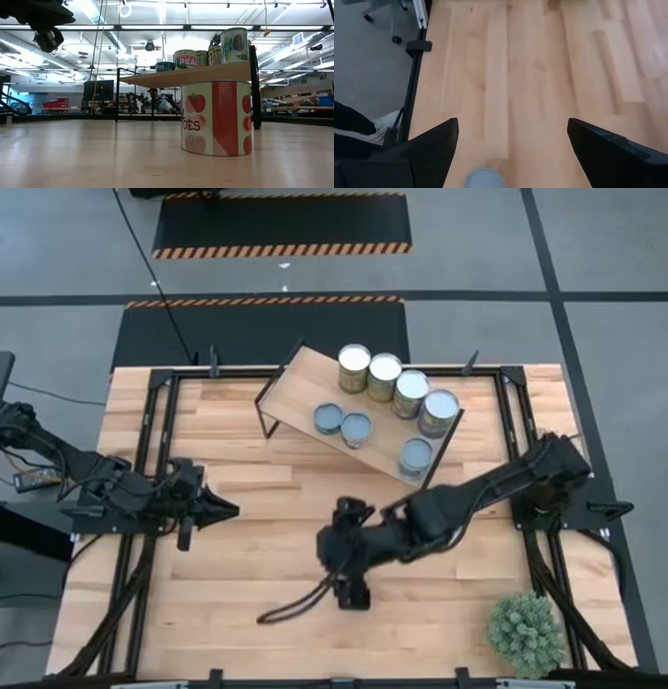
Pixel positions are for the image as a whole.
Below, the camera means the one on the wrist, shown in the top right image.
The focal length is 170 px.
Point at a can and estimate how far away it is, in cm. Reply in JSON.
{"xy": [484, 179], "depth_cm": 25.3}
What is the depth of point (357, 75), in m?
1.348
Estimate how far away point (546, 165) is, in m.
0.303
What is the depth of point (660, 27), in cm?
38.9
